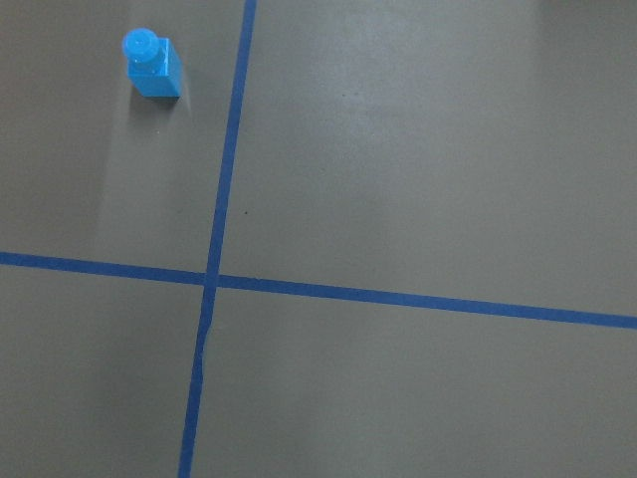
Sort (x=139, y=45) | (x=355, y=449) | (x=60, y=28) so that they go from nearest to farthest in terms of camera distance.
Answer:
1. (x=139, y=45)
2. (x=355, y=449)
3. (x=60, y=28)

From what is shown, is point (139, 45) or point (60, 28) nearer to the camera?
point (139, 45)

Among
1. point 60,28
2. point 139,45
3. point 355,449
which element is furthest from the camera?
point 60,28

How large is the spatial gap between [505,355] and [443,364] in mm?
51

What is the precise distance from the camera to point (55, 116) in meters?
0.381

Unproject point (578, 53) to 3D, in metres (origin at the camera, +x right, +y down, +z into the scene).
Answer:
(0.230, -0.163, 0.407)

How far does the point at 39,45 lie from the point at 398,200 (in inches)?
13.01

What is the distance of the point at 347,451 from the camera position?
14.08 inches

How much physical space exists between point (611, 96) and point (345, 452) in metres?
0.378

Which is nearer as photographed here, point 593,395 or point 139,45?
point 139,45

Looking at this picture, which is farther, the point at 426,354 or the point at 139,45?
the point at 426,354

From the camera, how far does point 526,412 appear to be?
367 millimetres

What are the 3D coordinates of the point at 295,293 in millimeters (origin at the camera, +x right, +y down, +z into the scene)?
(-20, 45, 371)

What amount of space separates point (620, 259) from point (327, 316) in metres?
0.250

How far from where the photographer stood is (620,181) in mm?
394

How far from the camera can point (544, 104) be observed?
39.9cm

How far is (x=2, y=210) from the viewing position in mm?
369

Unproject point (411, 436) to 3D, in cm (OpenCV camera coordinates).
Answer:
(7.2, 15.6, 36.1)

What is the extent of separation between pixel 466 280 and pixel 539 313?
6.6 centimetres

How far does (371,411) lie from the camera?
362 millimetres

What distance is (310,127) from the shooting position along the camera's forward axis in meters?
0.388

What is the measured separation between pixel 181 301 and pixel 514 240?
0.277 m

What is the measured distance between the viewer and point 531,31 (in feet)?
1.336
